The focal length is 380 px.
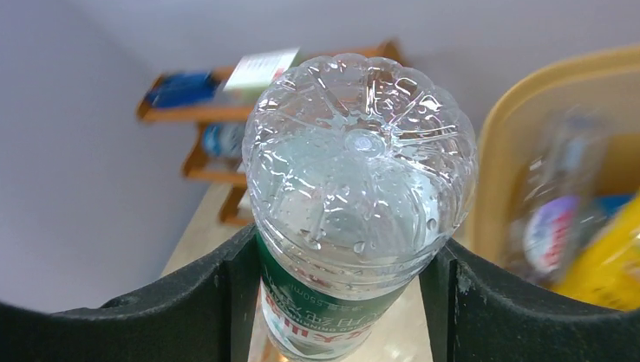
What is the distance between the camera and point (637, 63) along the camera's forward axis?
0.285 meters

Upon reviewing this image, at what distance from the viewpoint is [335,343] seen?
0.448 ft

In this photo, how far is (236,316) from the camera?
0.339ft

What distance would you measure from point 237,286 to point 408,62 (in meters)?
0.492

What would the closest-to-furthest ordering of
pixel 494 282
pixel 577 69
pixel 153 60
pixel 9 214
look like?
pixel 494 282 → pixel 577 69 → pixel 9 214 → pixel 153 60

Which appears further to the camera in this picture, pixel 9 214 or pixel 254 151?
pixel 9 214

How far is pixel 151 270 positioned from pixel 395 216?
96.9 centimetres

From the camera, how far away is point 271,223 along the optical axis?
0.301ft

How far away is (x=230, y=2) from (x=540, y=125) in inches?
18.12

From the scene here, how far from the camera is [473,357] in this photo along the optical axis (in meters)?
0.077

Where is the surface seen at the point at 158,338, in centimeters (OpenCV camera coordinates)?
(-2.6, 2.6, 6.1)

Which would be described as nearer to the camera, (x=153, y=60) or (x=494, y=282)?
(x=494, y=282)

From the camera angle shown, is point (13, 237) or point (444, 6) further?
point (13, 237)

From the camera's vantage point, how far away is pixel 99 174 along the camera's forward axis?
2.712 feet

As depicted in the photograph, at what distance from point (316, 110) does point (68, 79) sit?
85.4 centimetres

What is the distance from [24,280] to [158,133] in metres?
0.396

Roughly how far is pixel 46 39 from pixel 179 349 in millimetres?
881

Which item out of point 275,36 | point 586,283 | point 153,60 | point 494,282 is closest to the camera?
point 494,282

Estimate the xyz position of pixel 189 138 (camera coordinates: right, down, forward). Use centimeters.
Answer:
(-33.4, -10.8, 98.8)

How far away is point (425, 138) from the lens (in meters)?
0.096

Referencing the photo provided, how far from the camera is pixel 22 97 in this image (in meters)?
0.717

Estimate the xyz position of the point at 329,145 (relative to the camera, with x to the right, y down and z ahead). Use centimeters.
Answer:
(0.2, -0.9, 9.5)

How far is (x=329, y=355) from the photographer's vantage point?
0.151 metres
